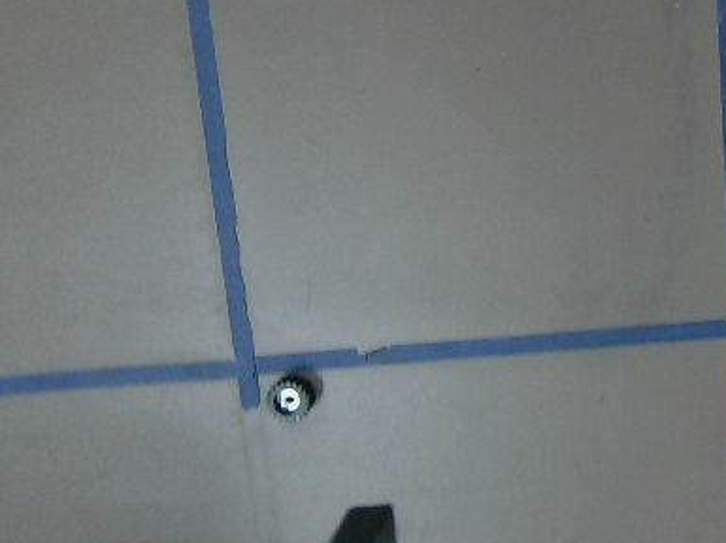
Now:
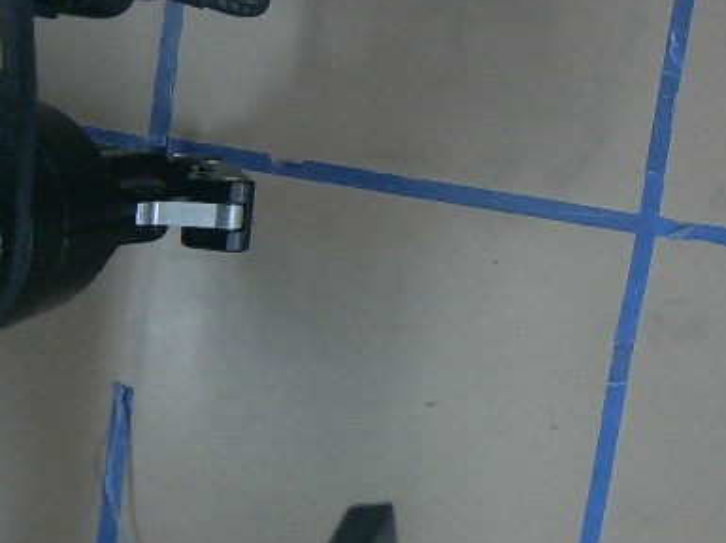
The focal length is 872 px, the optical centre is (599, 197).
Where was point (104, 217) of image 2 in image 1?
moved
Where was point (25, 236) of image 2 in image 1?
moved
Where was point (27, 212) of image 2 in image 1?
moved
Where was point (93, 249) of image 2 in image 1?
moved
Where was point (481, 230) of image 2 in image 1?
[581, 371]
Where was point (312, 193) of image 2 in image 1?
[407, 375]
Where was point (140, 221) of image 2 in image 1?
moved
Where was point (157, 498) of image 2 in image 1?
out of view
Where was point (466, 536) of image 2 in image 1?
out of view
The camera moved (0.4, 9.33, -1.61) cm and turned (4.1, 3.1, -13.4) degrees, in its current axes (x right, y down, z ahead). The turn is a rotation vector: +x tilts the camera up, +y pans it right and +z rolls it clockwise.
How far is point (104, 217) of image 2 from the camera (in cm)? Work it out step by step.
Match in image 1: it moved, so can't triangulate
Depth ≈ 28.6 cm
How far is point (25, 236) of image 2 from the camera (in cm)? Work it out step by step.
Match in image 1: it moved, so can't triangulate
Depth ≈ 25.0 cm
